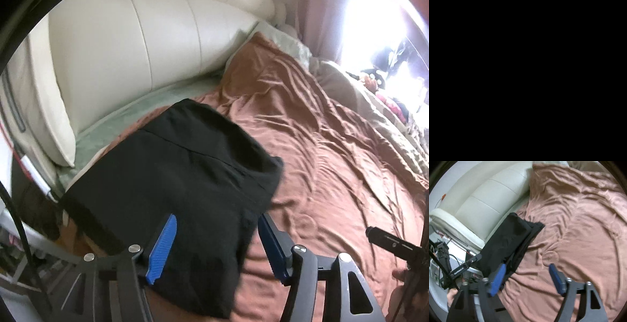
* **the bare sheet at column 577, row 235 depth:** 20.5cm.
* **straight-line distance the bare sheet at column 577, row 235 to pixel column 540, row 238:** 13.7cm.
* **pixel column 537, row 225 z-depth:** 32.2cm.
